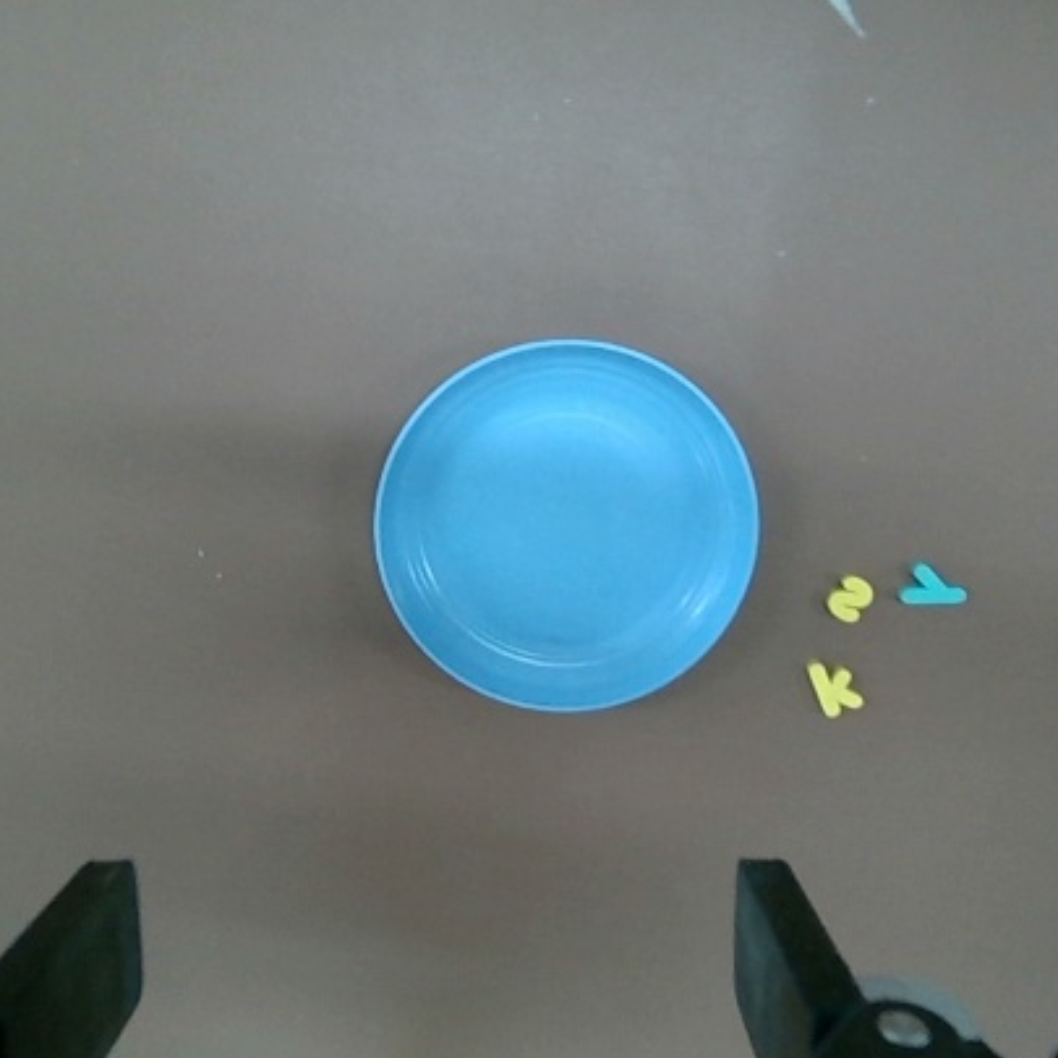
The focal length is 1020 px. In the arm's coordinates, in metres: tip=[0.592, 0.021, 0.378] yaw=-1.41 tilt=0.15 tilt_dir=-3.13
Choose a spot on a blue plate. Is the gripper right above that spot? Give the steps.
Blue plate: at (568, 495)
Where the gripper would land: (499, 447)
Offset right in the picture: about 0.036 m
Offset up in the picture: about -0.026 m
Picture right, in the arm's axes = (cos(yaw), sin(yaw)) = (cos(-1.41), sin(-1.41)) = (0.160, -0.987)
Picture up, in the arm's axes = (-sin(yaw), cos(yaw)) = (0.987, 0.160)
Move = offset right * picture right + offset up * picture up = 0.036 * (0.160, -0.987) + (-0.026) * (0.987, 0.160) = (-0.020, -0.040) m
Target = tip + move = (0.592, 0.021) + (-0.020, -0.040) = (0.572, -0.019) m
Distance to move = sqrt((-0.020)^2 + (-0.040)^2) = 0.045 m
Lined up (within 0.02 m)? 0.045 >= 0.02, so no
